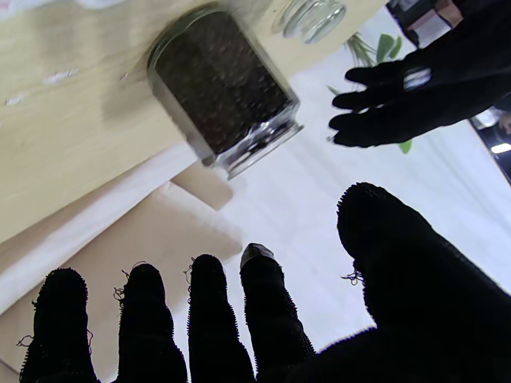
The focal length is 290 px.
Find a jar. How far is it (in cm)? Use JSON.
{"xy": [229, 100], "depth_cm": 25.3}
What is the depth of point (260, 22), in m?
0.365
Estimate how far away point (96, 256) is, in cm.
53.6
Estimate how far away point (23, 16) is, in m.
0.160
